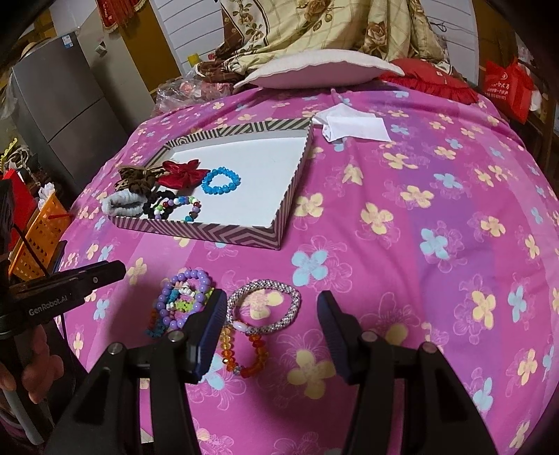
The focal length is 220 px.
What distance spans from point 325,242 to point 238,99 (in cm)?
63.3

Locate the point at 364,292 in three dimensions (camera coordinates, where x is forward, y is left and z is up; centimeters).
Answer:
(16.6, -8.1, -4.5)

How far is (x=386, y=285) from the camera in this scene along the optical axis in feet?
0.53

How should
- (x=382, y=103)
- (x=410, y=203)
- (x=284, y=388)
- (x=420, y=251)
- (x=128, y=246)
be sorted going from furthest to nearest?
1. (x=382, y=103)
2. (x=128, y=246)
3. (x=410, y=203)
4. (x=420, y=251)
5. (x=284, y=388)

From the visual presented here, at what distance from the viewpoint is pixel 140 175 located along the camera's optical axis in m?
0.34

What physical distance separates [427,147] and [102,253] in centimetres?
59.6

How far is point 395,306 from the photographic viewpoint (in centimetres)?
14.7

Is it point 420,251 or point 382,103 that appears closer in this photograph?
point 420,251

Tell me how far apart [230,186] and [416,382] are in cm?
28.8

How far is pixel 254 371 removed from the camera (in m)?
0.15

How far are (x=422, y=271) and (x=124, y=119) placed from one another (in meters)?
2.11

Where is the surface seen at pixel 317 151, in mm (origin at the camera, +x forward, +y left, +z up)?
(303, -74, 134)

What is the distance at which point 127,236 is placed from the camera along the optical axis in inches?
12.07

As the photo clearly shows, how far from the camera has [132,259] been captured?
270mm

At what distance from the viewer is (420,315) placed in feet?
0.43

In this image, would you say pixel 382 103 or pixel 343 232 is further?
pixel 382 103

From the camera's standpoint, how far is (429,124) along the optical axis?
0.972 ft
